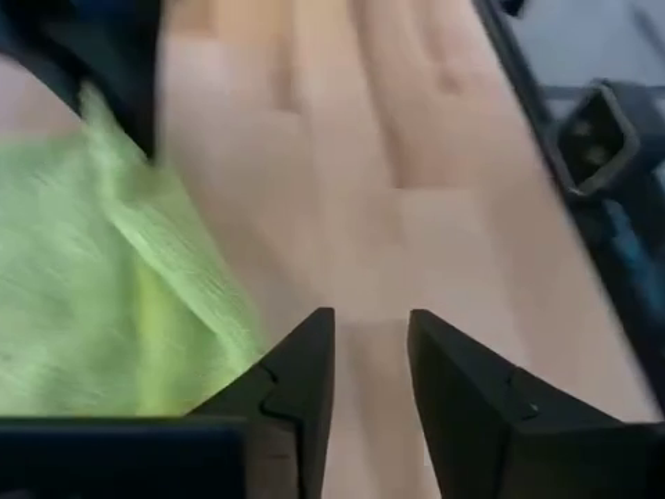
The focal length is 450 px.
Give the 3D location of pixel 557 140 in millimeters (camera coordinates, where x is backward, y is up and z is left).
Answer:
(-230, 56, -117)

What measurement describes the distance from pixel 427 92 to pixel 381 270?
11.8 cm

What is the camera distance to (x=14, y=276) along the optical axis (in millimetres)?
178

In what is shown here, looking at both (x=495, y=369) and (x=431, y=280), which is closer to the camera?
(x=495, y=369)

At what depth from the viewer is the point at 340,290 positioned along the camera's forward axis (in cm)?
19.6

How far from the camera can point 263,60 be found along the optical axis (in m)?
0.25

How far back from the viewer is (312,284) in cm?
19.6

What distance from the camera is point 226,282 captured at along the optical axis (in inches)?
7.24

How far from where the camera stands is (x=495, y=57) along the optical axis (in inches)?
10.94

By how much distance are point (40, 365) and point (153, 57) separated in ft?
0.41

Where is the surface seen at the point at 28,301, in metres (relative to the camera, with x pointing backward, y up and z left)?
(-0.175, -0.020, 0.119)

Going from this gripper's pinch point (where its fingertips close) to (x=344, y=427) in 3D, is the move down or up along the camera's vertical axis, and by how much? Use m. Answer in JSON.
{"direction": "down", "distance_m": 0.048}

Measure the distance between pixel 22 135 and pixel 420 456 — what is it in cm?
22.6

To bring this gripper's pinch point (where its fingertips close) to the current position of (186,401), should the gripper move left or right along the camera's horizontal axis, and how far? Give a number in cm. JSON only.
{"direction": "left", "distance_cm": 6.5}

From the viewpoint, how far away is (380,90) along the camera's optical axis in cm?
25.4

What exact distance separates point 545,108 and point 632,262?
0.328ft

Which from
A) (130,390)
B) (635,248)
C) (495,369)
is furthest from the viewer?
(635,248)

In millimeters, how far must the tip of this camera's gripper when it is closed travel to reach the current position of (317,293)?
87

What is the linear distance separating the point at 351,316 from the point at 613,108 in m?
0.15

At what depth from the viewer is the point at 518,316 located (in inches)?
7.92

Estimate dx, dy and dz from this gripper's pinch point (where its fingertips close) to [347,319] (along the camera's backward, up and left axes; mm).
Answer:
(-82, -10, 5)

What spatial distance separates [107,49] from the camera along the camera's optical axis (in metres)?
0.17

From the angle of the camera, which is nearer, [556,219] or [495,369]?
[495,369]

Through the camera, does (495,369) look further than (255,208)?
No

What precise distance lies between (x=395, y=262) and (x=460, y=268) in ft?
0.10

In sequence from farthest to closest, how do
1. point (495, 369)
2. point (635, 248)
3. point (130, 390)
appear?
point (635, 248), point (130, 390), point (495, 369)

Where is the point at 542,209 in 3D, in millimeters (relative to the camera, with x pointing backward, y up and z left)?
(-230, 20, -109)
